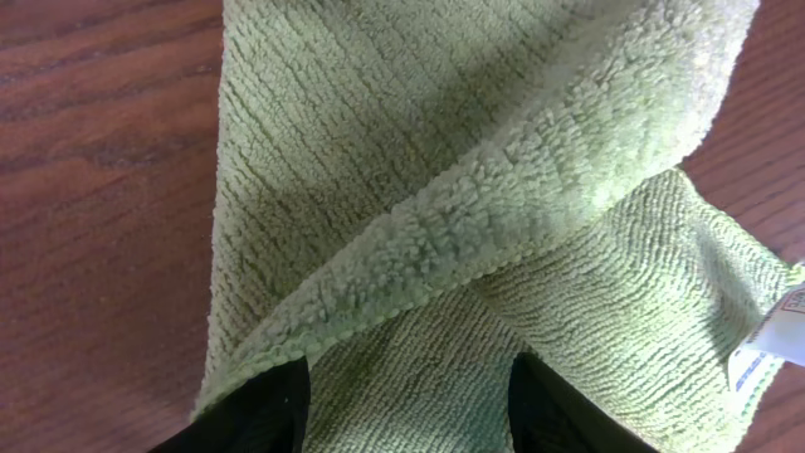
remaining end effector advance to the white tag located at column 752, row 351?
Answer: 0.5 cm
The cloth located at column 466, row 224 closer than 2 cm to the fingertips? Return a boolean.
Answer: false
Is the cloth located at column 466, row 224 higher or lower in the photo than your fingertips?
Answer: higher
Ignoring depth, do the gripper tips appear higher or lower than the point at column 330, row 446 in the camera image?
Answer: higher
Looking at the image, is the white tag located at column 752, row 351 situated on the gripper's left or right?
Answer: right
